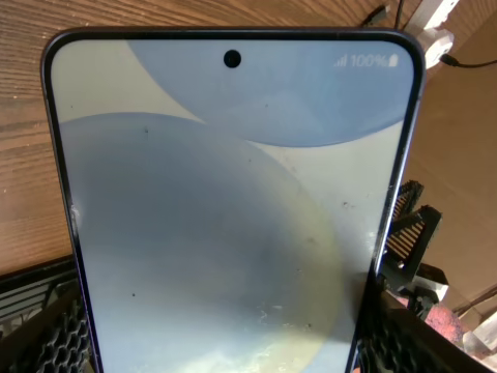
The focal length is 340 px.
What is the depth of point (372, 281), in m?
0.08
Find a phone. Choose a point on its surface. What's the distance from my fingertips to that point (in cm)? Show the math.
Where the fingertips would meet: at (208, 306), depth ≈ 9.5 cm
Phone: at (230, 130), depth ≈ 6.8 cm
Forward = object depth − fingertip depth = 6.8 − 9.5 = -2.7 cm
Right of the fingertips ≈ 0.5 cm
Down from the fingertips ≈ -4.5 cm
Straight-line distance = √(forward² + right² + down²) = √((-2.7)² + 0.5² + (-4.5)²) = 5.3 cm
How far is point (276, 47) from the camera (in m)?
0.06
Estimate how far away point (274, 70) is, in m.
0.06
